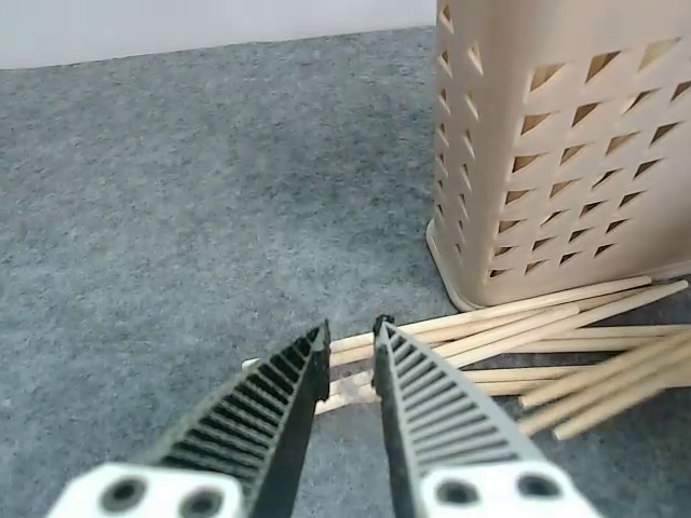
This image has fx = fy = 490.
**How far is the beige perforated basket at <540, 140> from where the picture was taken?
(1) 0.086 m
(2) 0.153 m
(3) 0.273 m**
2

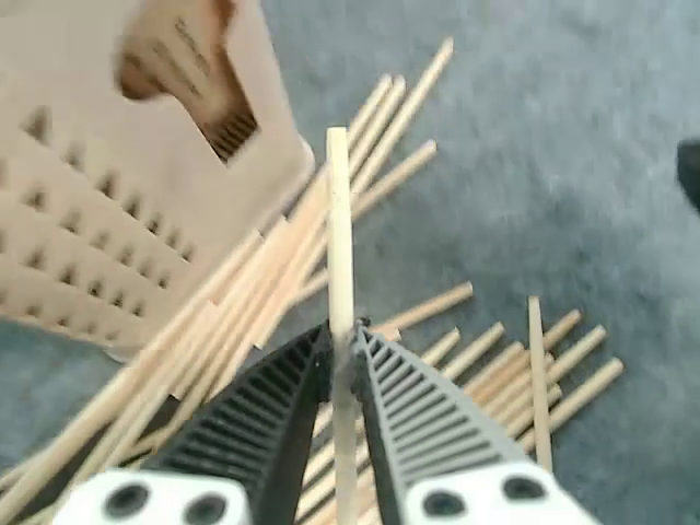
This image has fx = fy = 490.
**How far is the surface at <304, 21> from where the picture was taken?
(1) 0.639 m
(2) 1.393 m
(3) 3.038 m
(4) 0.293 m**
4

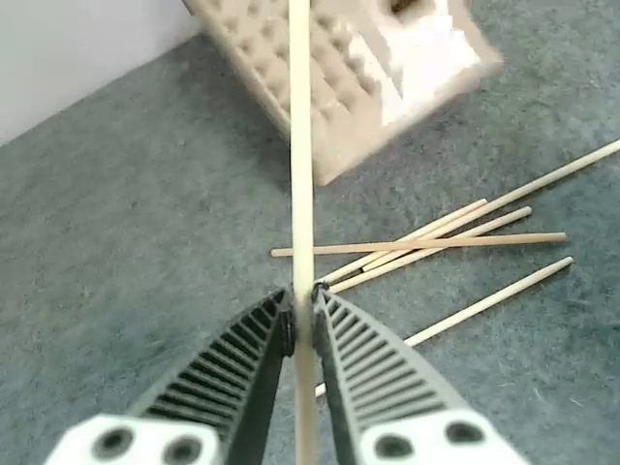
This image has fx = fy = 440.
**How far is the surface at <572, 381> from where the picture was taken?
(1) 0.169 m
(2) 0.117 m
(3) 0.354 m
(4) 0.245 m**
4

